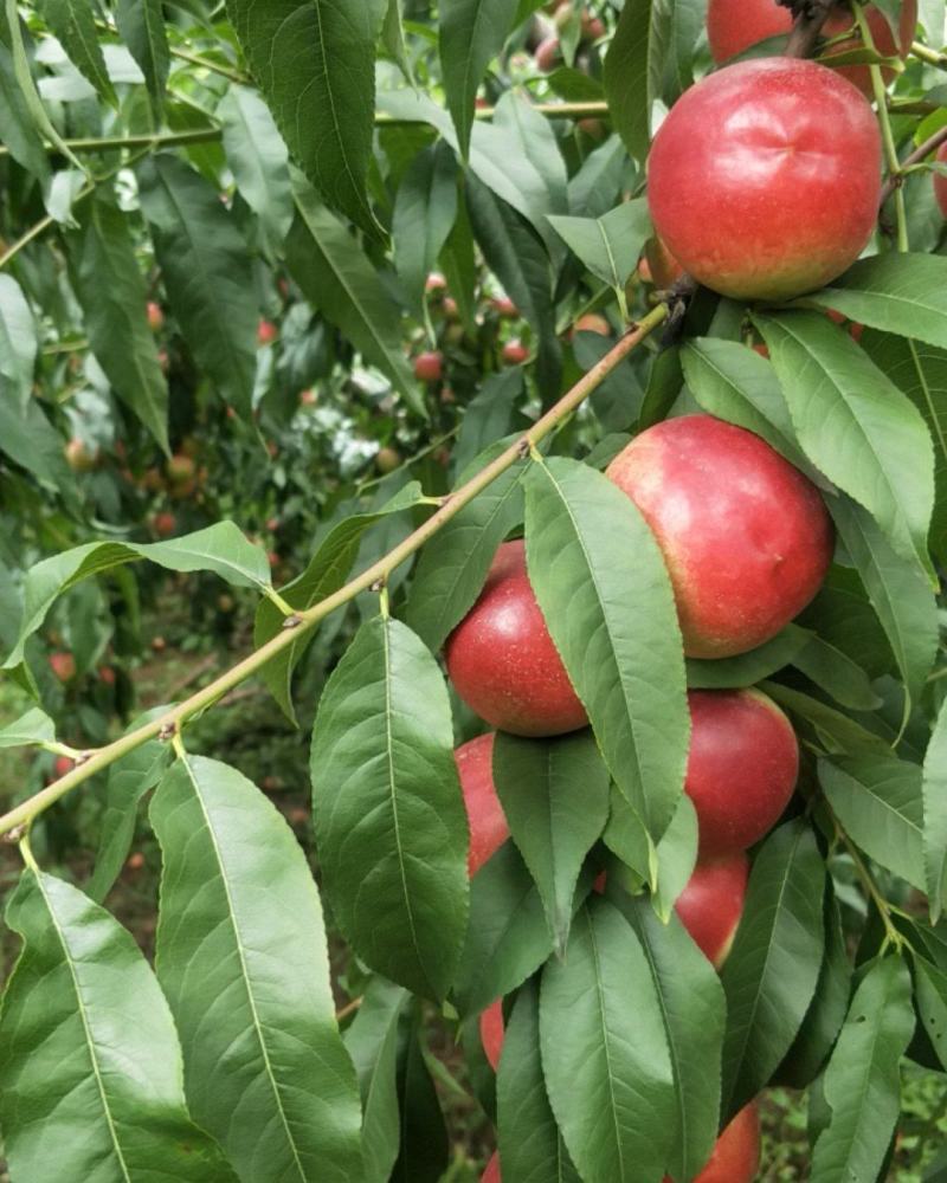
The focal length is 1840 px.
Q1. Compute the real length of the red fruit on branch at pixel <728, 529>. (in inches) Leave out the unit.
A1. 2.8

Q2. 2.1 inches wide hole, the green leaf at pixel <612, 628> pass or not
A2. yes

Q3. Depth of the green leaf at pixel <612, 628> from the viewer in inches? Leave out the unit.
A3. 20.4

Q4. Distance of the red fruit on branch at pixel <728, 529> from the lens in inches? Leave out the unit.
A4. 21.8

